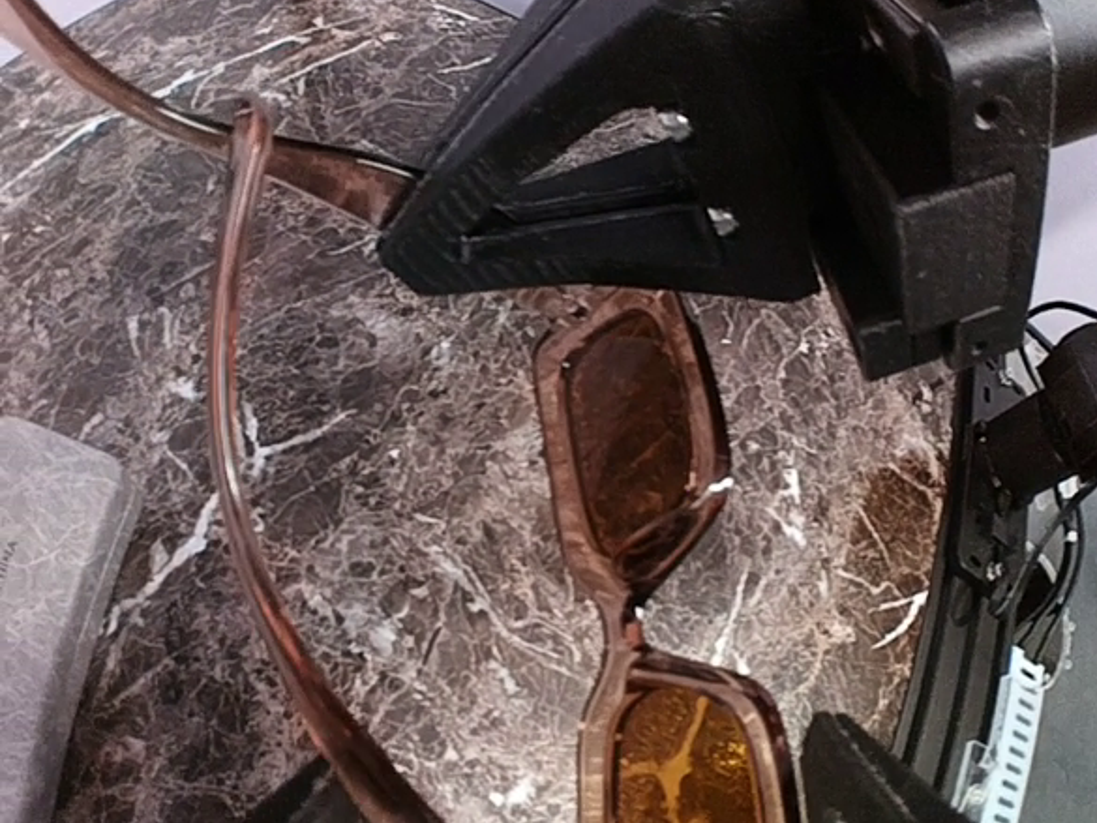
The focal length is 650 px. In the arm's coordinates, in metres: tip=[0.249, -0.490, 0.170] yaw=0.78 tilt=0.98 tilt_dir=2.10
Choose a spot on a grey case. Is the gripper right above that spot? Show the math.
Grey case: pixel (68, 499)
Going straight down, the gripper lands at: (569, 756)
Gap right in the image ≈ -0.154 m
Gap up in the image ≈ 0.065 m
Image right, in the arm's axes = (cos(yaw), sin(yaw)) = (cos(0.78), sin(0.78)) = (0.711, 0.703)
Image up, in the arm's axes = (-sin(yaw), cos(yaw)) = (-0.703, 0.711)
Move = gap right × image right + gap up × image up = -0.154 × (0.711, 0.703) + 0.065 × (-0.703, 0.711) = (-0.155, -0.062) m
Target = tip + move = (0.249, -0.490) + (-0.155, -0.062) = (0.094, -0.552) m
Distance to move = √((-0.155)² + (-0.062)²) = 0.167 m
Lined up (within 0.02 m)? 0.167 ≥ 0.02, so no
